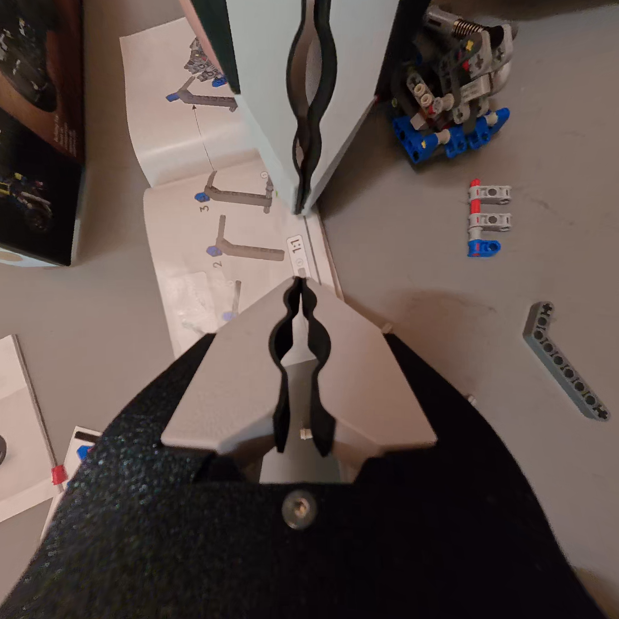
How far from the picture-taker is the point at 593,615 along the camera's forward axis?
0.043 meters

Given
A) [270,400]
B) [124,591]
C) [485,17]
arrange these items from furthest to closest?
1. [485,17]
2. [270,400]
3. [124,591]

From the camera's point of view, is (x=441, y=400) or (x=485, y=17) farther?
(x=485, y=17)

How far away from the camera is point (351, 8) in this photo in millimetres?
100

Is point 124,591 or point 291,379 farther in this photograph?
point 291,379

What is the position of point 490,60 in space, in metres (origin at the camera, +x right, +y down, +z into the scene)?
(0.083, -0.114, 0.135)

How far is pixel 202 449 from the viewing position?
0.062 meters

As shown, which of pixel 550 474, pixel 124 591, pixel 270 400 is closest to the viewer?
pixel 124 591

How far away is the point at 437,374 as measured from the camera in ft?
0.272

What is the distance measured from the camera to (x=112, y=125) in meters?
0.203

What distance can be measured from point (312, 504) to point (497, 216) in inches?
7.26

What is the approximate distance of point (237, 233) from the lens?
0.184m

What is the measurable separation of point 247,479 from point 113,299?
0.162m

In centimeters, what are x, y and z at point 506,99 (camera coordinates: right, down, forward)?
(12.6, -13.4, 18.9)

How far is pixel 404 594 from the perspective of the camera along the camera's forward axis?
41mm

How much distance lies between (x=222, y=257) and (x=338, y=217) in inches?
3.07

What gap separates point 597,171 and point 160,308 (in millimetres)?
281

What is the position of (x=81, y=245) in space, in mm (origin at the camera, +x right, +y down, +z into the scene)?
(-154, -42, 190)

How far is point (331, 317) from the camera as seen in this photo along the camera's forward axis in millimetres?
105

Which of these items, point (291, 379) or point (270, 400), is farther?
point (291, 379)

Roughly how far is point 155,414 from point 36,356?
0.582 feet

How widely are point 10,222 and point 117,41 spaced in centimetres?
16.7

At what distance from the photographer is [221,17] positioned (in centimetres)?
9.4
